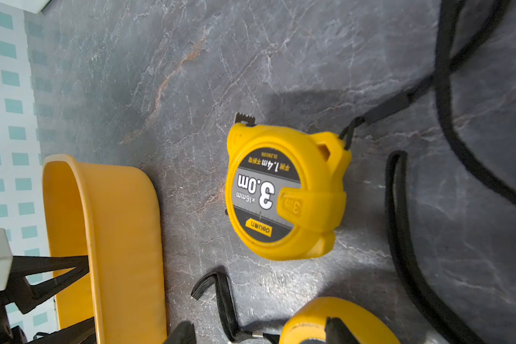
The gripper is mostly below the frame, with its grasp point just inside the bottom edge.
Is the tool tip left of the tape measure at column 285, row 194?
yes
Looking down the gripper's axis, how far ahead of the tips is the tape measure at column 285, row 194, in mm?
29 mm
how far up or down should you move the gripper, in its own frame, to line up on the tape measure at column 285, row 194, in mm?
47 mm up
